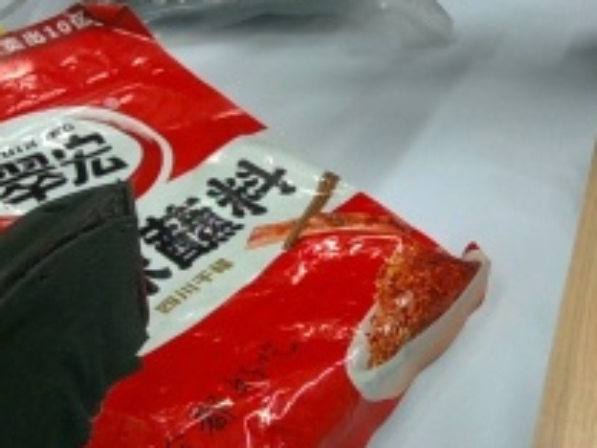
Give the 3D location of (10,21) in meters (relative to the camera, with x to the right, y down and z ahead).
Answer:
(-0.161, -0.115, 0.372)

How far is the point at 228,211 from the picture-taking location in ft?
0.703

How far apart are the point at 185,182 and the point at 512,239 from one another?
119 millimetres

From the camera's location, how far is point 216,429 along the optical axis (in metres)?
0.144

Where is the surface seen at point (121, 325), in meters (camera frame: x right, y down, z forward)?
(-0.022, 0.013, 0.085)

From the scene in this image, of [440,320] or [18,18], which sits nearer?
[440,320]

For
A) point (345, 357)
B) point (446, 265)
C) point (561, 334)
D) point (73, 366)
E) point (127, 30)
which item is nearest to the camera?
point (73, 366)

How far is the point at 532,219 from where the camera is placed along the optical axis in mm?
230

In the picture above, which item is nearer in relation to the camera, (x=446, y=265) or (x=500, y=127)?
(x=446, y=265)

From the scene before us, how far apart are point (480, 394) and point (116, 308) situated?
0.404ft

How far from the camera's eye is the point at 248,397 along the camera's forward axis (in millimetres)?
150

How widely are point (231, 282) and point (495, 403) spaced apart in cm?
8.3

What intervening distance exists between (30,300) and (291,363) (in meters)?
0.096

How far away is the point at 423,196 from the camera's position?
0.242m

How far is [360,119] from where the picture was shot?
0.949 ft

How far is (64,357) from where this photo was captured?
75 millimetres

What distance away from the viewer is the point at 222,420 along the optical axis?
0.477 feet

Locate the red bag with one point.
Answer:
(70,188)
